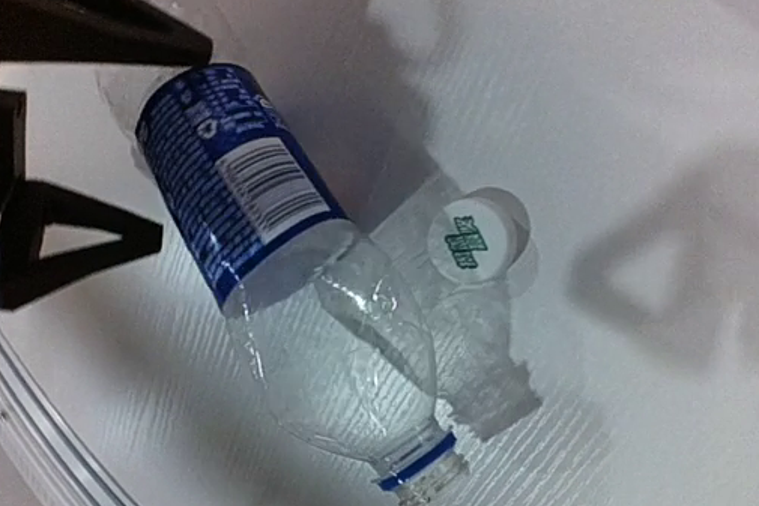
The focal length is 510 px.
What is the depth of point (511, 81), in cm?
16.7
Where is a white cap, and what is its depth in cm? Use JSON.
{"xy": [472, 239], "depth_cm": 17.9}
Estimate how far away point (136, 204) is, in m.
0.246
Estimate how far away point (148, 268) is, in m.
0.247
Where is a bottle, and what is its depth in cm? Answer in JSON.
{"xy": [322, 314], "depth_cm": 14.5}
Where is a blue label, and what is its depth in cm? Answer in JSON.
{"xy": [241, 186], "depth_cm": 14.6}
